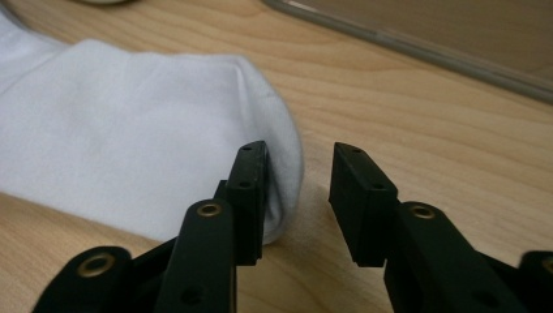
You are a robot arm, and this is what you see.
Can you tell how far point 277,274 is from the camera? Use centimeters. about 10.6 cm
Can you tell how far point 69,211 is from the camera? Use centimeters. about 11.6 cm
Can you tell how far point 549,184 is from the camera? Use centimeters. about 12.1 cm
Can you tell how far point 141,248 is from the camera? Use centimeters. about 9.5 cm
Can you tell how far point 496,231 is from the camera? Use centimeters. about 11.2 cm
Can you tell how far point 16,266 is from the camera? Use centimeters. about 10.9 cm
